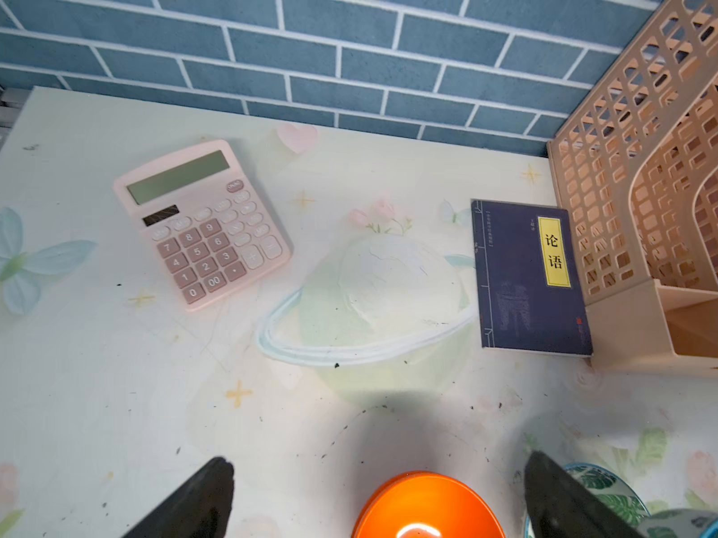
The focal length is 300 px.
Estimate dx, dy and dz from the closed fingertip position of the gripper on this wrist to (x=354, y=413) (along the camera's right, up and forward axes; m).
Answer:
(-0.010, -0.078, 0.199)

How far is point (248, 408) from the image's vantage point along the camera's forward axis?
0.28m

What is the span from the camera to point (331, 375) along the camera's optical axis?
30.1 cm

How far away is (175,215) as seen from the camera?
321mm

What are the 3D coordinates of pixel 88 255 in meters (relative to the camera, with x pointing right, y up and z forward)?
(-0.272, 0.012, 0.323)

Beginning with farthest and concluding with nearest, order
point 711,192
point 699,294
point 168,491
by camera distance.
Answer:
point 711,192, point 699,294, point 168,491

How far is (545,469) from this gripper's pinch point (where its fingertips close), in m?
0.05

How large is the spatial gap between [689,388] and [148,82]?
0.76 meters

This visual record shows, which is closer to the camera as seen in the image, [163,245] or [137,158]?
[163,245]

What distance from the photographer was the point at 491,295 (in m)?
0.35

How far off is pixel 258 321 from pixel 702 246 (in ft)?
1.69

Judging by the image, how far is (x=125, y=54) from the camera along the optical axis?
379 millimetres

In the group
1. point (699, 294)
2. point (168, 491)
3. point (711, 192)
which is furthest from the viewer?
point (711, 192)

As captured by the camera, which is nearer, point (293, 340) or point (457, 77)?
point (293, 340)

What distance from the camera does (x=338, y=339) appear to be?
316 millimetres

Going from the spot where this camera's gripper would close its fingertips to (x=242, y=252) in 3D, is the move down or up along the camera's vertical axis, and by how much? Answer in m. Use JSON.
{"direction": "up", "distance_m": 0.071}

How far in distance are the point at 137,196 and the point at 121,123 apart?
0.14 metres

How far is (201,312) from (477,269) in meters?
0.31

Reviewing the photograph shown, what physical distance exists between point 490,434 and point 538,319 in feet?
0.44

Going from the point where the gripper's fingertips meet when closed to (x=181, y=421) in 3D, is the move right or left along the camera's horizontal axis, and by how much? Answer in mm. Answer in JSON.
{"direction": "left", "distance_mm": 164}

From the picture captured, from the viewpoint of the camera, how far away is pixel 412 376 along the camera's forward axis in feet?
1.01

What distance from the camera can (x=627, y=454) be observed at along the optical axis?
0.989 feet

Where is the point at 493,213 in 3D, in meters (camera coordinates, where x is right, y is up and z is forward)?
(0.177, 0.067, 0.390)

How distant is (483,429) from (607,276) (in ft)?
0.70

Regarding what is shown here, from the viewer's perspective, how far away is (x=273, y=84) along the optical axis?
0.40m

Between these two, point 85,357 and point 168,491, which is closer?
point 168,491

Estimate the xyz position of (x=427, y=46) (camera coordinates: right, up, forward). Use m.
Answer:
(0.079, 0.234, 0.352)
